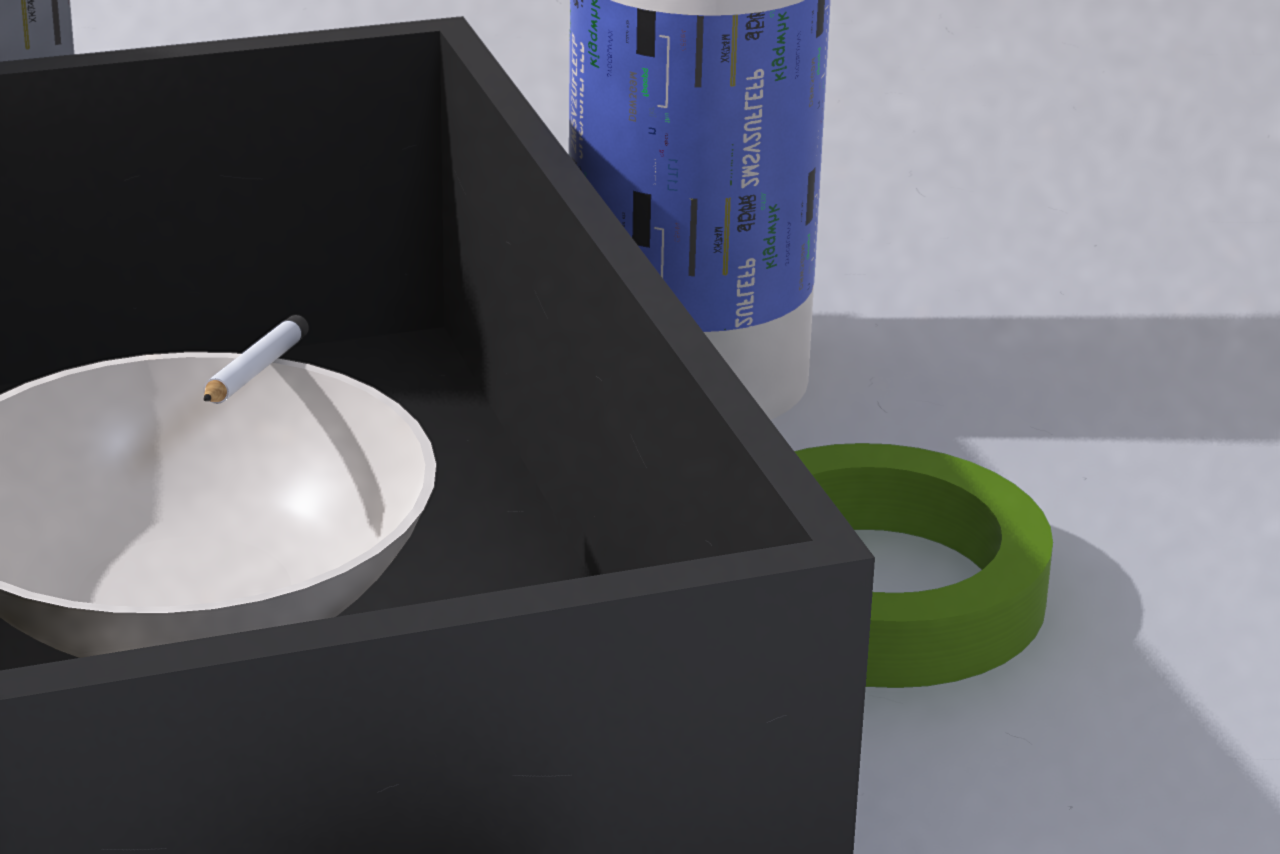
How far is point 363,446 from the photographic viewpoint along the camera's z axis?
814 millimetres

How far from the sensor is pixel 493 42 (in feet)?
4.25

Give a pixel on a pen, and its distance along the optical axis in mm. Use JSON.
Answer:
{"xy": [255, 360], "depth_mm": 806}

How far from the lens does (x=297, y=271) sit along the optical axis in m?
1.01

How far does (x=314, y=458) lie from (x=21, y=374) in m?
0.21

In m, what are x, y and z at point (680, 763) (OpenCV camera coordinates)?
(0.010, 0.083, 0.690)

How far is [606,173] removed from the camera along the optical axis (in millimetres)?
941

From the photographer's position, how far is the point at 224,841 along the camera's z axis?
0.66 meters

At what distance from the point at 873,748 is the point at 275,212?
0.32 meters

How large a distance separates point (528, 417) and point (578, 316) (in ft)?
0.28

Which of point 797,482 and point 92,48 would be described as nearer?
point 797,482

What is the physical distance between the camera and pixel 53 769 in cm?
63.2

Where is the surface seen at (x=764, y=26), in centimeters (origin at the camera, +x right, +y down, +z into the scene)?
(4.1, -13.0, 90.7)

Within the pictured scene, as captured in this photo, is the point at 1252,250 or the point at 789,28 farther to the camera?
the point at 1252,250

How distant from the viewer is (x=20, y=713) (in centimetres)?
62.2

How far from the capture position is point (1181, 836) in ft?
2.56

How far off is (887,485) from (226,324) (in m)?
0.26
